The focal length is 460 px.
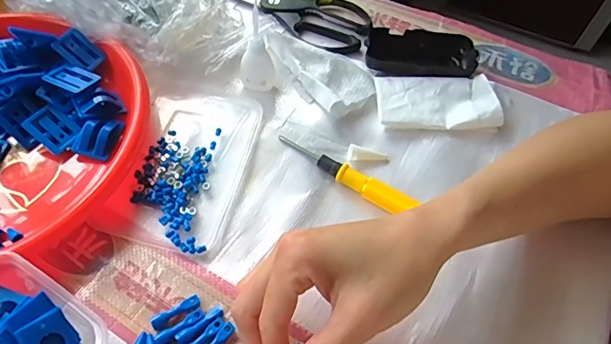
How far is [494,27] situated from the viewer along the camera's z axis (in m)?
1.824

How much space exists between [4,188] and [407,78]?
0.390 m

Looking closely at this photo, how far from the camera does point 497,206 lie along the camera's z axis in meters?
0.305

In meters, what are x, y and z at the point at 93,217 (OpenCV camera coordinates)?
(-0.179, 0.038, 0.373)

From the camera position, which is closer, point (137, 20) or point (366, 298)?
point (366, 298)

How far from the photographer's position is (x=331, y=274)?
26.4 cm

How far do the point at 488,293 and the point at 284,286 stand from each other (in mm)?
186

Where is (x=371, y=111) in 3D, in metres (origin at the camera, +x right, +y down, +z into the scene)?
(0.065, -0.062, 0.464)

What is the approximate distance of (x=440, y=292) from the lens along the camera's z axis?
364mm

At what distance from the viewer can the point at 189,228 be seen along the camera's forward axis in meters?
0.371

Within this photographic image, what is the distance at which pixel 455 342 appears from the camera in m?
0.345

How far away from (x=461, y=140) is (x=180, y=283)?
0.285 metres

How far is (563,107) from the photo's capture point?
495mm

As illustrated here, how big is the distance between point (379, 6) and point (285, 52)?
159mm

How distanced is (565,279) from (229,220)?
0.868ft

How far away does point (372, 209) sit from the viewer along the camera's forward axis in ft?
1.318

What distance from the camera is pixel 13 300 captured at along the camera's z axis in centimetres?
31.2

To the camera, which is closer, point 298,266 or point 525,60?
point 298,266

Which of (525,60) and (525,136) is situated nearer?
(525,136)

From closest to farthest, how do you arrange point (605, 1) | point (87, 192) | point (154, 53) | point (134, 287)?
point (134, 287) < point (87, 192) < point (154, 53) < point (605, 1)

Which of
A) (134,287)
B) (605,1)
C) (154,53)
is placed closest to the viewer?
(134,287)

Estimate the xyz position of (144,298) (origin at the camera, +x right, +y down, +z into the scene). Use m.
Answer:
(-0.121, 0.094, 0.341)

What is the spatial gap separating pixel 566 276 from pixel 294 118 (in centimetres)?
25.9
